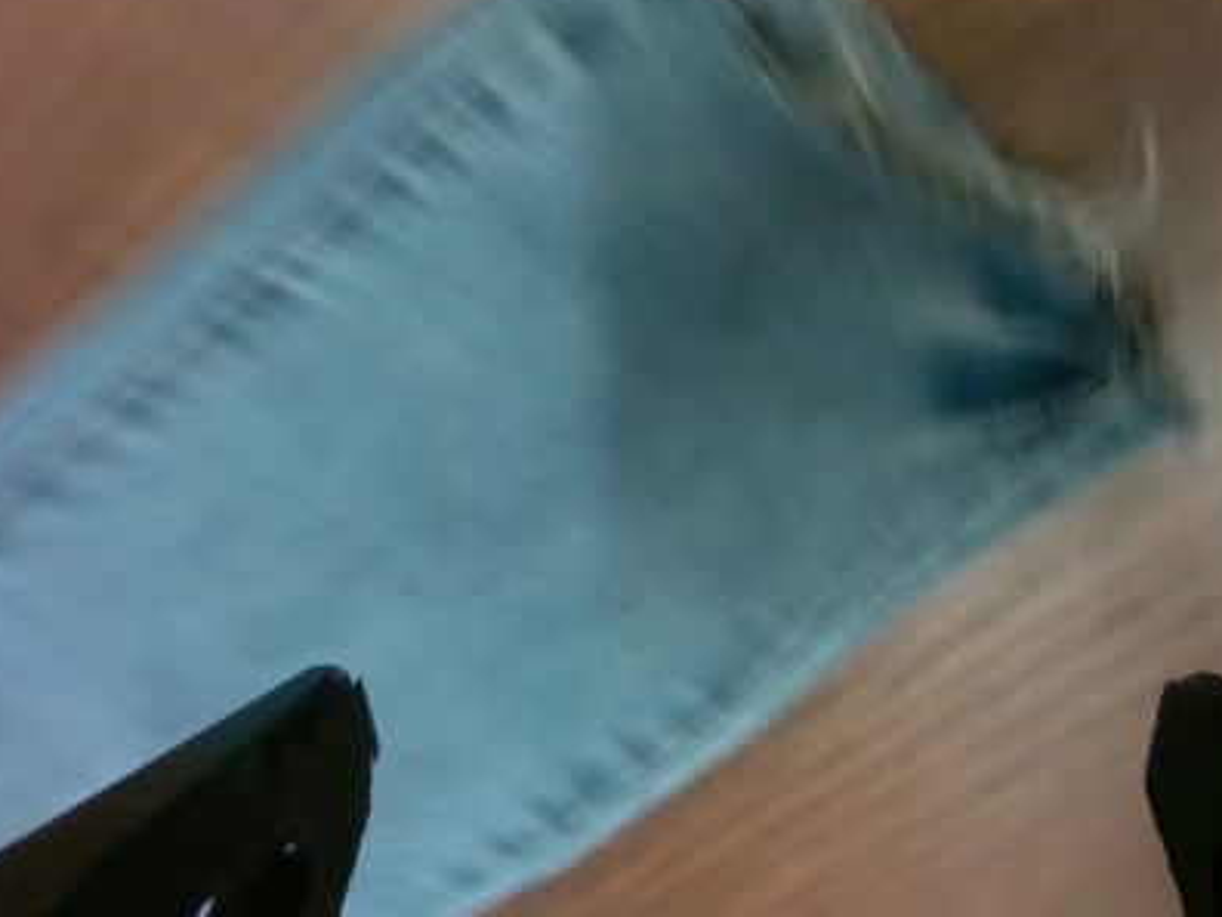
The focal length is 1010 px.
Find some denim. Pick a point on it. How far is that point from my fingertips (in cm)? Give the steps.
Where the fingertips would meet: pixel (757, 725), depth ~ 9.5 cm
Denim: pixel (640, 347), depth ~ 19.0 cm
Forward = object depth - fingertip depth = 19.0 - 9.5 = 9.5 cm
Right of the fingertips ~ -2.2 cm
Down from the fingertips ~ -3.7 cm
Straight-line distance = sqrt(forward**2 + right**2 + down**2) = sqrt(9.5**2 + (-2.2)**2 + (-3.7)**2) = 10.4 cm
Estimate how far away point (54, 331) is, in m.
0.20
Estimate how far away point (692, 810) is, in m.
0.24
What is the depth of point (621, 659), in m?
0.22
